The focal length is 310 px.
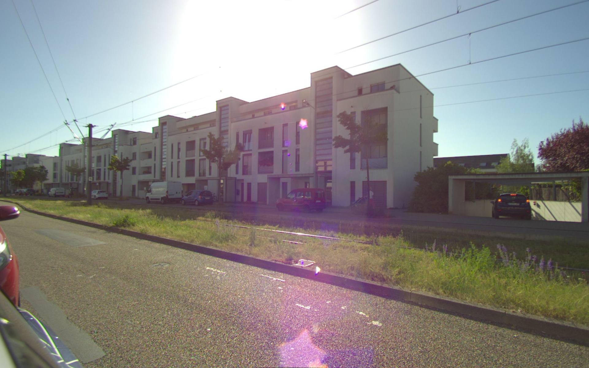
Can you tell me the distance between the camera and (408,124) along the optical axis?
1116 inches

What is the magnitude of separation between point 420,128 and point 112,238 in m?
29.8

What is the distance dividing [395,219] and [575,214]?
45.4 feet

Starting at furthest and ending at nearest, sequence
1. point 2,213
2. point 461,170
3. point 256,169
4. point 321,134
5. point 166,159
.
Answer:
point 166,159 > point 256,169 > point 321,134 > point 461,170 > point 2,213

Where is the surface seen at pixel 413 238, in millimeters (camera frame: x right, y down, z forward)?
(3792, 1666, 9383)

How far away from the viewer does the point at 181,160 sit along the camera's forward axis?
46.3 metres

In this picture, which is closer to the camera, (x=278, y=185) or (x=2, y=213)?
(x=2, y=213)

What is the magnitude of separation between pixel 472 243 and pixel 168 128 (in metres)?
48.5

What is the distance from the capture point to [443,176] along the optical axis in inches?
938

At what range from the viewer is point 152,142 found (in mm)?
60776

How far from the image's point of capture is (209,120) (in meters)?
44.3

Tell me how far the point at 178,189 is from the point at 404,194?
24055mm

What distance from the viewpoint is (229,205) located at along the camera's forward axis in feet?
97.0

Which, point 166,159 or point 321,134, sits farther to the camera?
point 166,159

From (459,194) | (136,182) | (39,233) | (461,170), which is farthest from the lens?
(136,182)

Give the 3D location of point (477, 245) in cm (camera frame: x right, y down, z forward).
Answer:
(523, 169, 852)

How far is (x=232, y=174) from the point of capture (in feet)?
127

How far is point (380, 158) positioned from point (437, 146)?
13844 mm

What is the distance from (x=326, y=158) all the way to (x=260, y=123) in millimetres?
10095

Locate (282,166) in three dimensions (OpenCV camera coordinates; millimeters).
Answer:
(-837, -1718, 33388)

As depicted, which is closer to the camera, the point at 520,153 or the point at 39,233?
the point at 39,233

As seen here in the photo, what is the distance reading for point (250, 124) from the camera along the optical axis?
121 feet

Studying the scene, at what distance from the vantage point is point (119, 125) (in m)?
27.7
